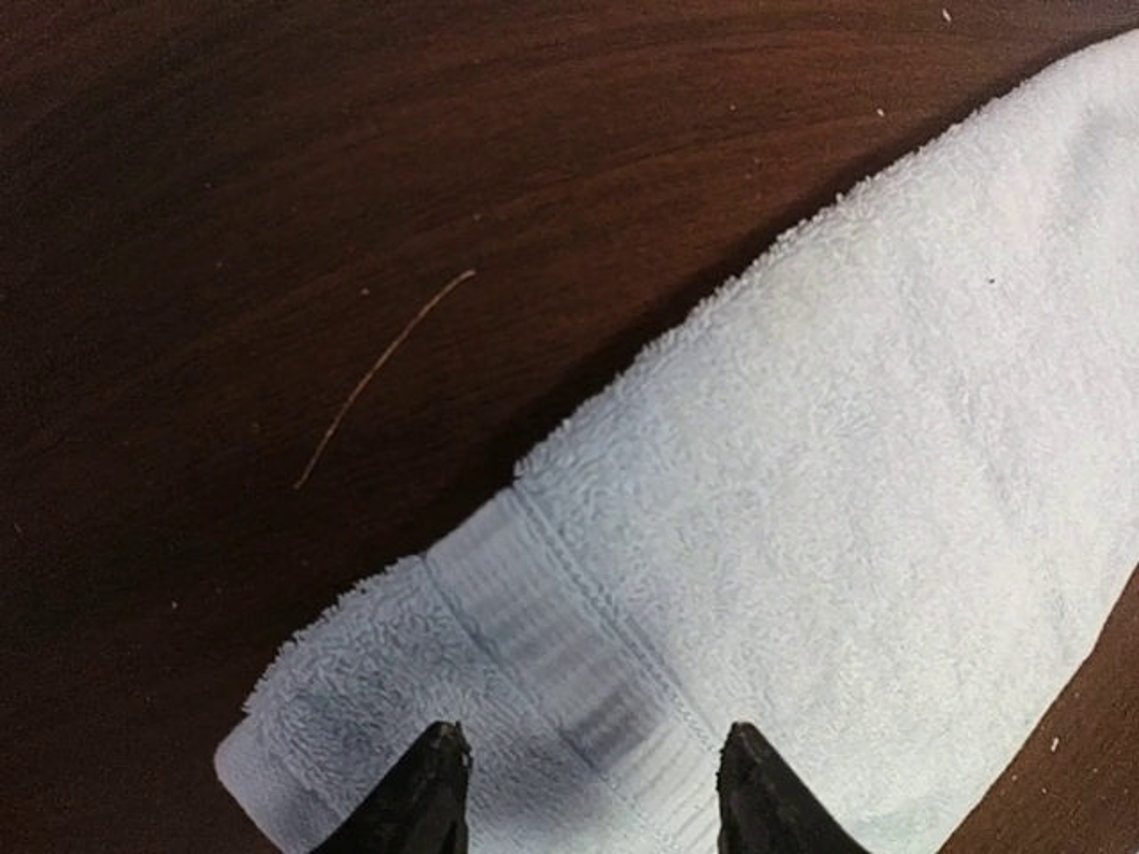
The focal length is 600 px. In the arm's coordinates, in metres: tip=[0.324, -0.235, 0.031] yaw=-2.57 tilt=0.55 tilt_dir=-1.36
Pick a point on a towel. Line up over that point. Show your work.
Towel: pixel (840, 523)
Where the gripper would land: (571, 719)
Error right in the image ≈ 0.059 m
Error up in the image ≈ 0.038 m
Image right, in the arm's axes = (cos(yaw), sin(yaw)) = (cos(-2.57), sin(-2.57)) = (-0.841, -0.541)
Image up, in the arm's axes = (-sin(yaw), cos(yaw)) = (0.541, -0.841)
Move = error right × image right + error up × image up = 0.059 × (-0.841, -0.541) + 0.038 × (0.541, -0.841) = (-0.029, -0.064) m
New position = tip + move = (0.324, -0.235) + (-0.029, -0.064) = (0.295, -0.299) m
Distance to move = √((-0.029)² + (-0.064)²) = 0.070 m
Lined up before the move (within 0.02 m)? 0.070 ≥ 0.02, so no
